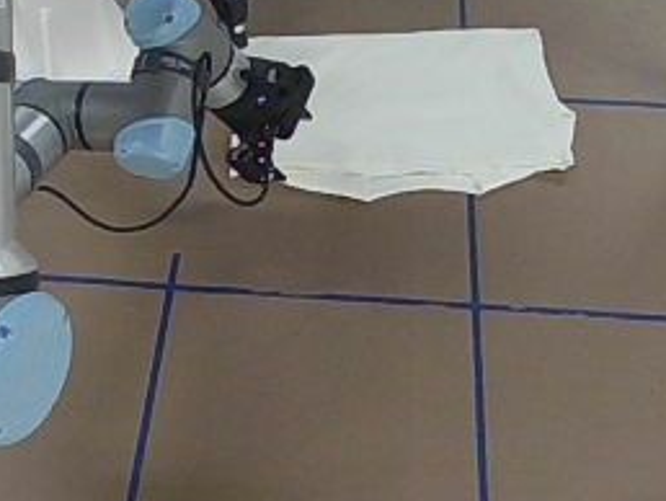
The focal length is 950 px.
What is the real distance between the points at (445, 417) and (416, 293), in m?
0.184
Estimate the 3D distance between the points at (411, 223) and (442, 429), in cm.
32.0
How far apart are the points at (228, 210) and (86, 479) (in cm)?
43.5
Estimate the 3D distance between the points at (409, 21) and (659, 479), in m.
0.854
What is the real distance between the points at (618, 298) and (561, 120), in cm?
31.8
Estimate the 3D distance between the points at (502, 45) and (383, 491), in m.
0.777
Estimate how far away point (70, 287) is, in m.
1.248
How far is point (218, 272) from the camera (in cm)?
126.1
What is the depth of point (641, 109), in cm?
144.7
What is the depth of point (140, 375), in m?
1.172
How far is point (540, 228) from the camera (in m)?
1.311
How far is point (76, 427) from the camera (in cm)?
113.0
